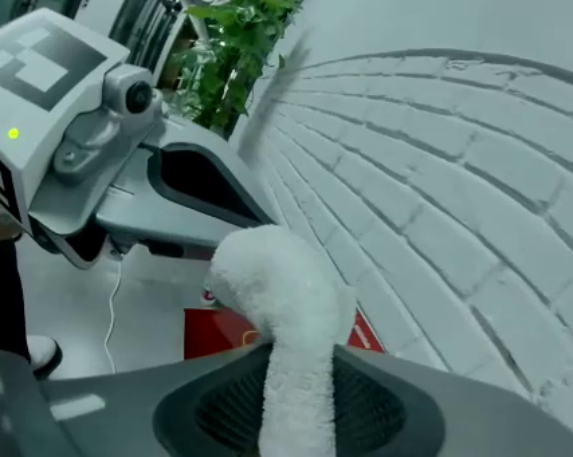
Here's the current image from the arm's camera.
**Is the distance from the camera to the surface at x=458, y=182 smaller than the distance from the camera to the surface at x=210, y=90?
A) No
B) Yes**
B

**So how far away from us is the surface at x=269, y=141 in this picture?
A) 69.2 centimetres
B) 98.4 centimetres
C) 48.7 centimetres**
B

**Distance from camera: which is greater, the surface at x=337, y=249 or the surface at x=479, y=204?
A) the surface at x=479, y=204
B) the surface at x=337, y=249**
B

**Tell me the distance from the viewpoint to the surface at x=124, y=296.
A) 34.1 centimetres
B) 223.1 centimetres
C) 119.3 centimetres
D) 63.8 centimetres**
D

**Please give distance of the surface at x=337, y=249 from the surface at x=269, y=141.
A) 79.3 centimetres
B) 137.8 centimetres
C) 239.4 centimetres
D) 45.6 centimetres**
A

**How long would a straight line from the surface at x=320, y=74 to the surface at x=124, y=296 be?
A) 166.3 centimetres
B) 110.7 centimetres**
B

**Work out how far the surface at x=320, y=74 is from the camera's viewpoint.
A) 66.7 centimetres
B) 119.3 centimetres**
A

